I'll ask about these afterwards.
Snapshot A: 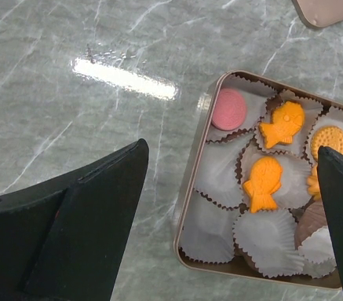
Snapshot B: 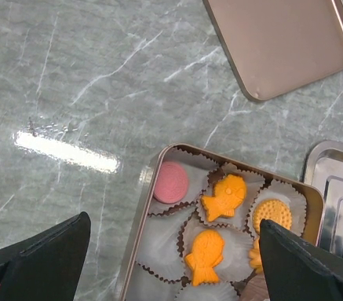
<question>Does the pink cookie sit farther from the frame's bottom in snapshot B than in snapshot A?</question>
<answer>No.</answer>
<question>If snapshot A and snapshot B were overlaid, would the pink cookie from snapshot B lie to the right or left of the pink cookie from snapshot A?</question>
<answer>Left.</answer>
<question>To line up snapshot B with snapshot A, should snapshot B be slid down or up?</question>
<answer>Up.</answer>
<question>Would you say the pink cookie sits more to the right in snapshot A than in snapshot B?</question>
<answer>Yes.</answer>
